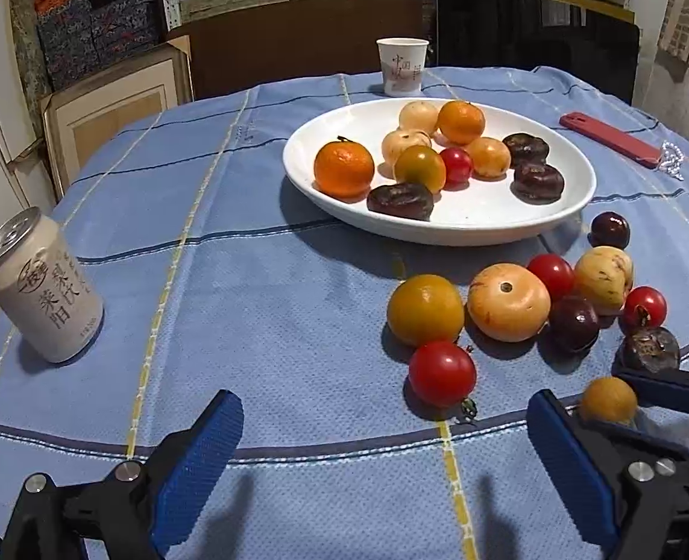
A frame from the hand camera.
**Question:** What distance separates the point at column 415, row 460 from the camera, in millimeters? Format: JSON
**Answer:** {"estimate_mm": 143}

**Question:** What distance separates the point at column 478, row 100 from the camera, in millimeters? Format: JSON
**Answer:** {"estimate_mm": 463}

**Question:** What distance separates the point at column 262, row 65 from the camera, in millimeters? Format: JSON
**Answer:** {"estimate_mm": 1098}

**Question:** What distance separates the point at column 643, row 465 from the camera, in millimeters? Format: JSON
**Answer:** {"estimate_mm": 57}

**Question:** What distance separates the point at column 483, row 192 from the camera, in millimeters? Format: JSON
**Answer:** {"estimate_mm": 268}

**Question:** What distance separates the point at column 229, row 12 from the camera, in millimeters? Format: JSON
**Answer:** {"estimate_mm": 985}

